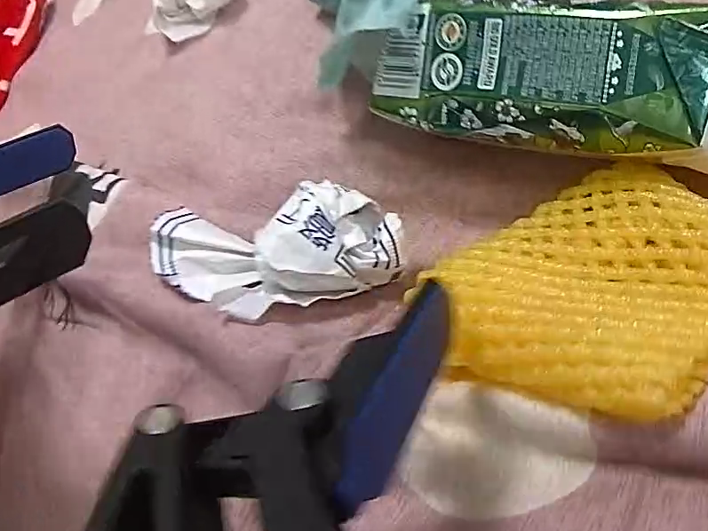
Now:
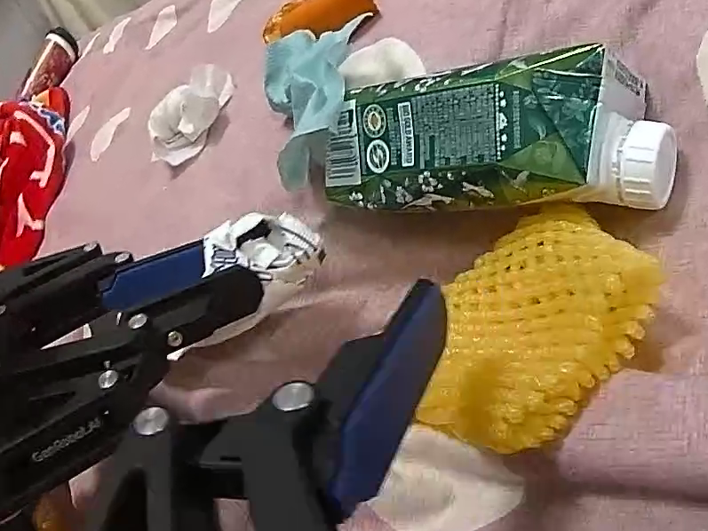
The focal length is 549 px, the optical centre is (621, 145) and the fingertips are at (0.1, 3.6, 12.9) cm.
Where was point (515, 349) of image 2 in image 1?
[618, 313]
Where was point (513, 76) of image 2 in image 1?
[636, 18]
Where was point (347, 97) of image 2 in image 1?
[421, 0]
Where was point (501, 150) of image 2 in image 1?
[608, 93]
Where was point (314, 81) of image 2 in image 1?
out of view
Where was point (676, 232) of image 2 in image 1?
out of view
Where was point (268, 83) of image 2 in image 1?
out of view
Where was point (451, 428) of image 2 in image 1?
[539, 391]
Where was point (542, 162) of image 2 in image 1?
[655, 114]
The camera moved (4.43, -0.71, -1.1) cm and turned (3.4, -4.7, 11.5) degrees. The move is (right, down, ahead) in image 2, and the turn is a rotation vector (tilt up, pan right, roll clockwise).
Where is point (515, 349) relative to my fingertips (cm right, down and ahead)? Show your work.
In image 1: (618, 313)
Lens distortion: large, but it has little effect on this depth
With the camera's turn undone = (618, 313) rotated by (-3.4, 4.7, -11.5) degrees = (701, 343)
Disparity in x = 701 - 515 = 186 px
Pixels from centre = 701 - 621 = 80 px
Depth = (focal length · move right - pixels from centre · move ahead) / disparity = (549 · 4.43 - 80 · (-1.1)) / 186 = (2432.07 - (-88)) / 186 = 2520.07 / 186 = 13.5 cm
Right of the camera ≈ -2.8 cm
Down from the camera ≈ 5.3 cm
Offset = (right, down, depth) - fingertips = (-2.8, 5.3, 13.5) - (0.1, 3.6, 12.9) = (-2.9, 1.7, 0.6) cm
Would closing now pinch that exact spot? maybe
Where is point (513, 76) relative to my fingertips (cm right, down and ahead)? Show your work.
In image 1: (636, 18)
Lens distortion: small
With the camera's turn undone = (636, 18) rotated by (-3.4, 4.7, -11.5) degrees = (658, 46)
Disparity in x = 658 - 513 = 145 px
Pixels from centre = 658 - 621 = 37 px
Depth = (focal length · move right - pixels from centre · move ahead) / disparity = (549 · 4.43 - 37 · (-1.1)) / 145 = (2432.07 - (-40.7)) / 145 = 2472.77 / 145 = 17.1 cm
Right of the camera = (x - centre x) · depth / focal length = (513 - 621) · 17.1 / 549 = -3.4 cm
Down from the camera = (y - centre y) · depth / focal length = (76 - 145) · 17.1 / 549 = -2.1 cm
Offset = (right, down, depth) - fingertips = (-3.4, -2.1, 17.1) - (0.1, 3.6, 12.9) = (-3.5, -5.7, 4.2) cm
Would closing now pinch that exact spot? no
